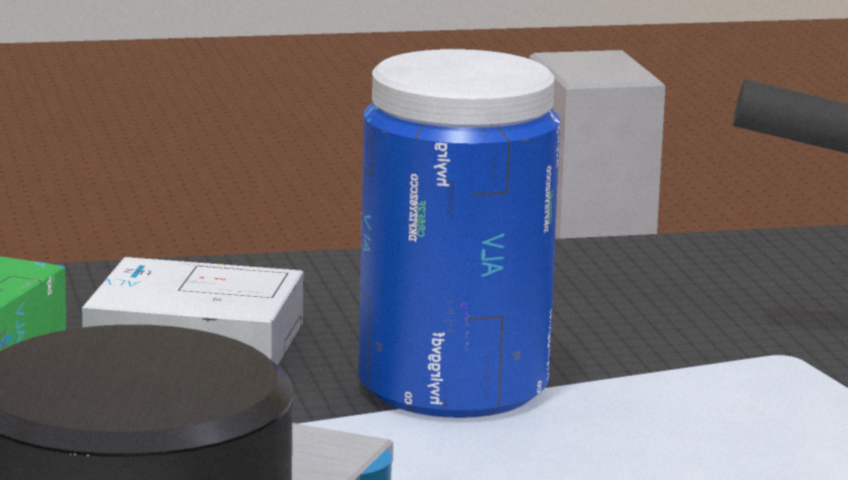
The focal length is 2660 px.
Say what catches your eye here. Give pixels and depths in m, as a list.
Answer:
- box (203,300): 1.191 m

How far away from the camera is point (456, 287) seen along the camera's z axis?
43.77 inches

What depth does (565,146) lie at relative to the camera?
2703 millimetres

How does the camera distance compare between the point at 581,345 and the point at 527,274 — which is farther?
the point at 581,345

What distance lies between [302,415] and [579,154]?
62.82 inches

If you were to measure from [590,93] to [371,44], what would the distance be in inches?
111.98

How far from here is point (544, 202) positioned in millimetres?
1121

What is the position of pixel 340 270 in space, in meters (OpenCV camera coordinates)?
(-0.041, 0.015, 1.320)

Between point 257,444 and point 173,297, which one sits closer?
point 257,444

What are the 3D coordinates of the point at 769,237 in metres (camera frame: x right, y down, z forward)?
(0.180, -0.001, 1.390)

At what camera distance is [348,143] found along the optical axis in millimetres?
4801

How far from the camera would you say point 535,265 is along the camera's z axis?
1125 mm

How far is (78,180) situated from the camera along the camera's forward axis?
4.54 metres

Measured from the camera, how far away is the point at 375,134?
3.653 ft

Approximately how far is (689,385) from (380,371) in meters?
0.14

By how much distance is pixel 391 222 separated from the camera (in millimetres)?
1115

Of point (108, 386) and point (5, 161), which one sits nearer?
point (108, 386)

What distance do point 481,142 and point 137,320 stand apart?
0.19m
